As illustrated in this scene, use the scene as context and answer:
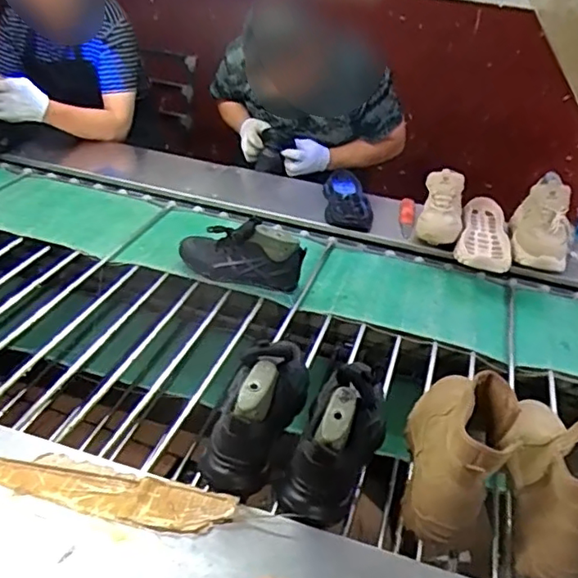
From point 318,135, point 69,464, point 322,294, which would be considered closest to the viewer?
point 69,464

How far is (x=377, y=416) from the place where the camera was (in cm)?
89.2

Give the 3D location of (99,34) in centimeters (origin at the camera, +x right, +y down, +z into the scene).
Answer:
(-61.1, -81.8, 193.3)

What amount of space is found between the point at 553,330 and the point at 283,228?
67.5 cm

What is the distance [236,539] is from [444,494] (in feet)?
0.861

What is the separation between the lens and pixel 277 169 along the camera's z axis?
6.261ft

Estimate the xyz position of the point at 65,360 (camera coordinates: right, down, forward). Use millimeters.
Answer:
(-613, 197, 1607)

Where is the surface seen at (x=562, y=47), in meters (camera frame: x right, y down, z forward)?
(0.143, -0.125, 0.316)

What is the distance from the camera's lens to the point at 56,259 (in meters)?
1.442

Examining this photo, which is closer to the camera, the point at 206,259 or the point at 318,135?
the point at 206,259

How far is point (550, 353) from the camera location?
118.7 centimetres

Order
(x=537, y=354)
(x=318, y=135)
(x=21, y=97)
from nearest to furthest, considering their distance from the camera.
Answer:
(x=537, y=354)
(x=21, y=97)
(x=318, y=135)

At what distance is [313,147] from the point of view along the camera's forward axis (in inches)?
75.27

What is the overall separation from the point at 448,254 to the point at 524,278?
19.4cm

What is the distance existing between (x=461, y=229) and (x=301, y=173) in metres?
0.633

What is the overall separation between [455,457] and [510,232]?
0.987 meters

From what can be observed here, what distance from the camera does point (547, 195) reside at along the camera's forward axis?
1443 millimetres

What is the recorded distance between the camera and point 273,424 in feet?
2.689

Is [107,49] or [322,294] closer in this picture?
[322,294]

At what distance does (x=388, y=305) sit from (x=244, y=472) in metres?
0.584

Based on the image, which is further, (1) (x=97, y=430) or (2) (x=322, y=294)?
(1) (x=97, y=430)

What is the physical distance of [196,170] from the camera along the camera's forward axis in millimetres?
1901

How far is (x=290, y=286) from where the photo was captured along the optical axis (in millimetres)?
1290
